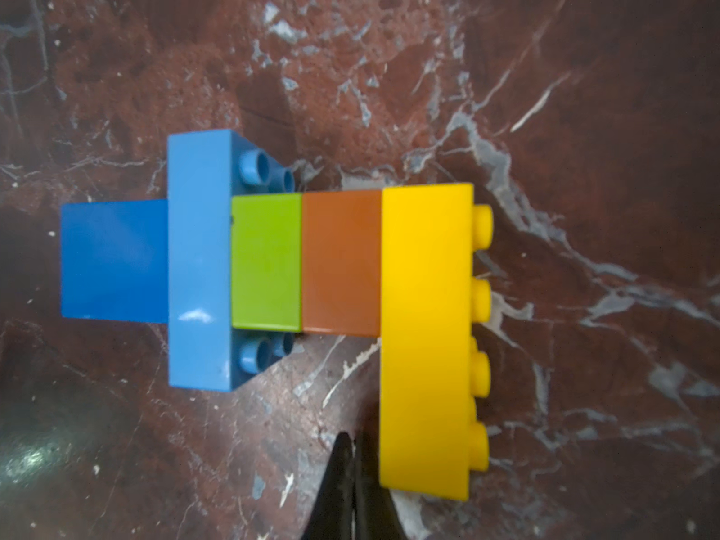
What distance is the spot at pixel (97,368) from the camera at (centimetres)? Just the number. 12.6
From the camera's point of view, which is nearer: the spot at pixel (76,478) or the spot at pixel (633,120)? spot at pixel (633,120)
what is distance between the spot at pixel (76,478) and the spot at pixel (288,55)
Measure in centimetres. Just the number. 18.7
How far is the spot at pixel (159,263) from where the picture was taken (centimetres)? Just the number. 8.3
Estimate depth: the spot at pixel (242,466). Measure in centimetres. Just the number. 11.2
Along the viewing direction, how far away is the spot at pixel (412,178) (centimetres)? Just the number. 9.8
